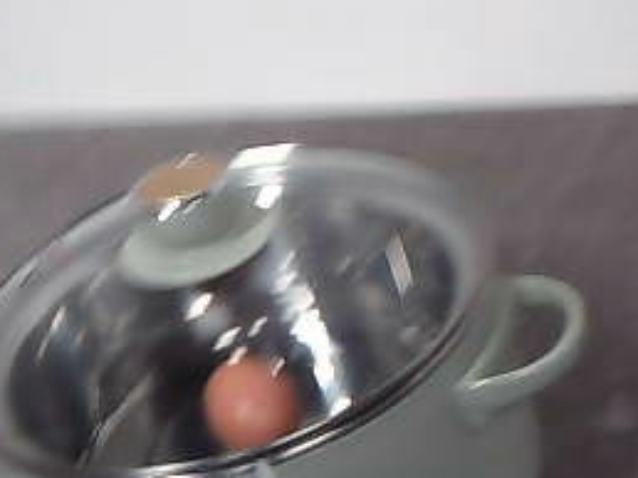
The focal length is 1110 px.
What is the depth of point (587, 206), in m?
0.70
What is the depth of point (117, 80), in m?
1.04
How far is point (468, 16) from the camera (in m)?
0.83
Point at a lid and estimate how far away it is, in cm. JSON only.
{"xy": [223, 308], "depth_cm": 56.2}
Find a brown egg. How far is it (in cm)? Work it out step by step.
Location: (250, 402)
Edge pixels: (206, 414), (292, 388)
Size in the image = sqrt((292 - 206)**2 + (414 - 388)**2) = 90 px
Physical size ~ 4.1 cm
Distance from the camera = focal length * physical size / size in the image = 1110 * 4.1 / 90 = 50.6 cm
